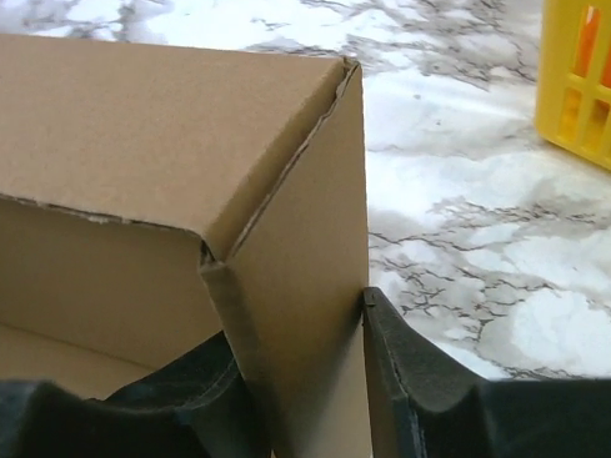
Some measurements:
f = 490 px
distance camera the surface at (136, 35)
0.428 metres.
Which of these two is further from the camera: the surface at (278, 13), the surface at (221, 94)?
The surface at (278, 13).
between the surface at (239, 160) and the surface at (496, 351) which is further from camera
The surface at (496, 351).
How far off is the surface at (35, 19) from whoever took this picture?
0.470 metres.
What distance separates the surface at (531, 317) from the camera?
0.247 metres.
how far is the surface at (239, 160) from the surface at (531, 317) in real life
0.216 metres.
